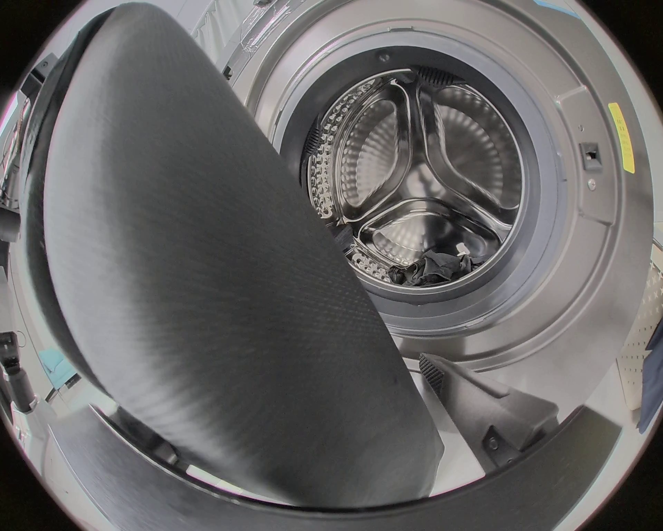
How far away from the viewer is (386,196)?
42.8 cm

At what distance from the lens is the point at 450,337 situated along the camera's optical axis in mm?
180

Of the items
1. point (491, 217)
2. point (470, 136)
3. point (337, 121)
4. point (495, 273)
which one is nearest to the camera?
point (495, 273)

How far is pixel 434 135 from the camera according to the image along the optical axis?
29.8 centimetres

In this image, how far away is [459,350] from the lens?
18.0 centimetres

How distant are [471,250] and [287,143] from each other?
0.470 m

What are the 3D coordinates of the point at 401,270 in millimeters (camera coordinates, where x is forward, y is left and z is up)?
(360, -144, -11)

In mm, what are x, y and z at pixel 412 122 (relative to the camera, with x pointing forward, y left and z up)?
(310, -175, 315)

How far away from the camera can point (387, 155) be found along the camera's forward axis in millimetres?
383

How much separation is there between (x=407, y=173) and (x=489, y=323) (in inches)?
13.93

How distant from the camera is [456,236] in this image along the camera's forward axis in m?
0.410

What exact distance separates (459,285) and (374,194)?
1.073 feet

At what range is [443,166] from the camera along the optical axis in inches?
12.46

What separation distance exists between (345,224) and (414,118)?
0.338 m

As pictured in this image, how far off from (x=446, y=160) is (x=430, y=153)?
0.036 m

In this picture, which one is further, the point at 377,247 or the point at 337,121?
the point at 377,247

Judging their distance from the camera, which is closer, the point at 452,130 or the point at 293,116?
the point at 293,116

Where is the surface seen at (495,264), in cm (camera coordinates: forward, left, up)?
(16.6, -19.1, 0.1)

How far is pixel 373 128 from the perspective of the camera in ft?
1.239

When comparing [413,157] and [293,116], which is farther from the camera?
[413,157]

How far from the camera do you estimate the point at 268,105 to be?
7.12 inches

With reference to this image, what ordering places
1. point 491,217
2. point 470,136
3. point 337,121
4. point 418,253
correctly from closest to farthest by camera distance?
point 470,136 → point 491,217 → point 337,121 → point 418,253

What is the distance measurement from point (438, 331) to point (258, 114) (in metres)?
0.364
